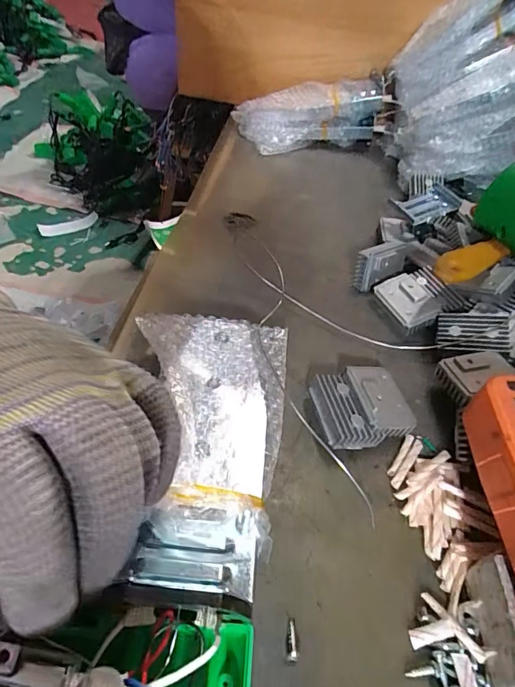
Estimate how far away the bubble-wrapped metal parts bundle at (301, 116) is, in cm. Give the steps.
Edge pixels: (232, 118), (390, 99)
Actual size ≈ 19.4 cm
Apparent size = √((390 − 232)² + (118 − 99)²) = 159 px
Focal length ≈ 430 px
Depth = focal length × actual size ÷ apparent size = 430 × 19.4 ÷ 159 = 52.5 cm
